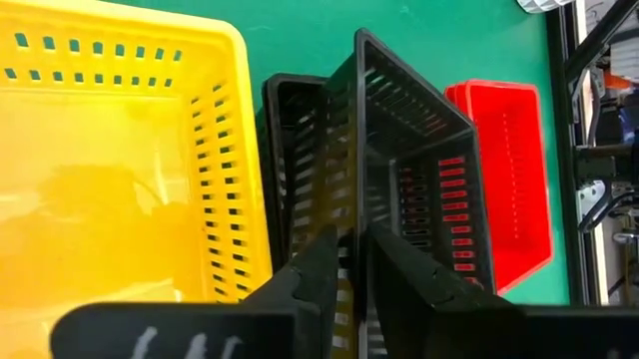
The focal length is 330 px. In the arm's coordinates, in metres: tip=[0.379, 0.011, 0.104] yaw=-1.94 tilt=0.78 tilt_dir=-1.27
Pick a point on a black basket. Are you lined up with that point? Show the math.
Black basket: at (384, 171)
Where the gripper would land if lowered straight down: (289, 230)
Gap right in the image ≈ 0.091 m
Gap up in the image ≈ 0.035 m
Image right, in the arm's axes = (cos(yaw), sin(yaw)) = (cos(-1.94), sin(-1.94)) = (-0.361, -0.933)
Image up, in the arm's axes = (-sin(yaw), cos(yaw)) = (0.933, -0.361)
Move = gap right × image right + gap up × image up = 0.091 × (-0.361, -0.933) + 0.035 × (0.933, -0.361) = (0.000, -0.098) m
Goal = tip + move = (0.379, 0.011) + (0.000, -0.098) = (0.379, -0.087) m
Length of the move = √(0.000² + (-0.098)²) = 0.098 m
Lined up (within 0.02 m)? 0.098 ≥ 0.02, so no
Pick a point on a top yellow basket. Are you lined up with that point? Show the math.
Top yellow basket: at (134, 222)
Where the gripper would land if lowered straight down: (289, 230)
Gap right in the image ≈ -0.052 m
Gap up in the image ≈ 0.002 m
Image right, in the arm's axes = (cos(yaw), sin(yaw)) = (cos(-1.94), sin(-1.94)) = (-0.361, -0.933)
Image up, in the arm's axes = (-sin(yaw), cos(yaw)) = (0.933, -0.361)
Move = gap right × image right + gap up × image up = -0.052 × (-0.361, -0.933) + 0.002 × (0.933, -0.361) = (0.021, 0.048) m
Goal = tip + move = (0.379, 0.011) + (0.021, 0.048) = (0.400, 0.059) m
Length of the move = √(0.021² + 0.048²) = 0.052 m
Lined up (within 0.02 m)? 0.052 ≥ 0.02, so no
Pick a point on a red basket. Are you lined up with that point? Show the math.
Red basket: at (500, 104)
Where the gripper would land if lowered straight down: (289, 230)
Gap right in the image ≈ 0.208 m
Gap up in the image ≈ 0.099 m
Image right, in the arm's axes = (cos(yaw), sin(yaw)) = (cos(-1.94), sin(-1.94)) = (-0.361, -0.933)
Image up, in the arm's axes = (-sin(yaw), cos(yaw)) = (0.933, -0.361)
Move = gap right × image right + gap up × image up = 0.208 × (-0.361, -0.933) + 0.099 × (0.933, -0.361) = (0.017, -0.230) m
Goal = tip + move = (0.379, 0.011) + (0.017, -0.230) = (0.396, -0.219) m
Length of the move = √(0.017² + (-0.230)²) = 0.231 m
Lined up (within 0.02 m)? 0.231 ≥ 0.02, so no
